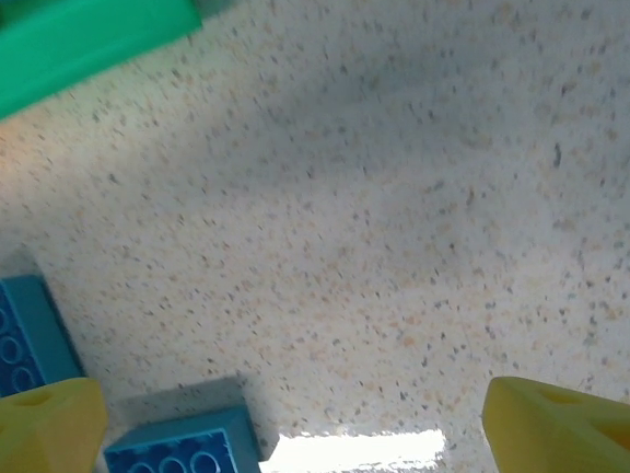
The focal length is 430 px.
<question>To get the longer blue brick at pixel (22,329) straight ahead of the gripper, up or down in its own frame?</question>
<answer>down</answer>
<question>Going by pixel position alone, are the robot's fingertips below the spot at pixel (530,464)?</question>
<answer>no</answer>
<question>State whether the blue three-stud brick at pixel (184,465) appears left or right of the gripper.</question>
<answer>left</answer>
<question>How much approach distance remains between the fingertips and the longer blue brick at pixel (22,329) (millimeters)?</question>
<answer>93 mm</answer>
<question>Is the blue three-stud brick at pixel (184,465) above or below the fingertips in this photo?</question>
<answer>below</answer>
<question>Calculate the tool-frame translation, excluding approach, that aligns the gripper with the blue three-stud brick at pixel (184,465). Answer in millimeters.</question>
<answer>45 mm left; 95 mm down</answer>
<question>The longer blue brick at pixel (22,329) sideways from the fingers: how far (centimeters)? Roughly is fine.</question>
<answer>13 cm left</answer>
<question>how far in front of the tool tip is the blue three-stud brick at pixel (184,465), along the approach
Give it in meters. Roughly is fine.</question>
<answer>0.05 m</answer>
